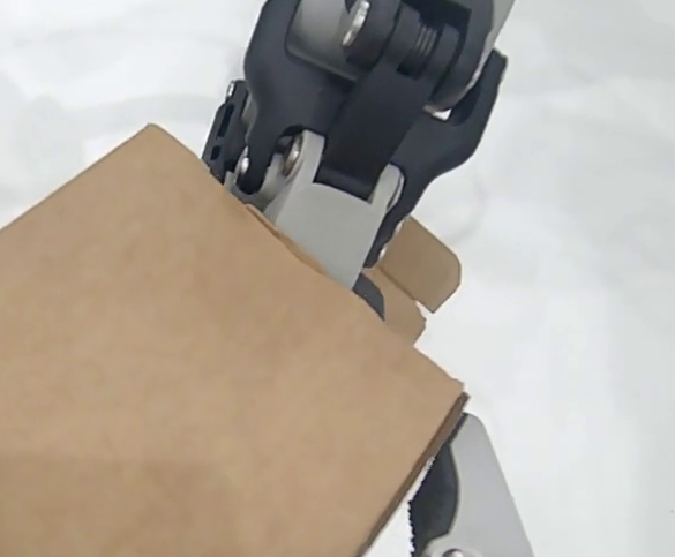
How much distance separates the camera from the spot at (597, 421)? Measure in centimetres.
approximately 23.9 centimeters
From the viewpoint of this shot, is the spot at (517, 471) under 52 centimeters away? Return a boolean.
true
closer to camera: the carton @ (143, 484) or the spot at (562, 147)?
the carton @ (143, 484)
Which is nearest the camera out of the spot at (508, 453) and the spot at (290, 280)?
the spot at (290, 280)
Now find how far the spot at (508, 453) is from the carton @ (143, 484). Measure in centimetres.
approximately 16.5 centimeters
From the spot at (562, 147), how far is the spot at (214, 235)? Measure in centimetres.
approximately 27.1 centimeters
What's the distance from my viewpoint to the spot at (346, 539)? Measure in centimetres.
approximately 8.6 centimeters
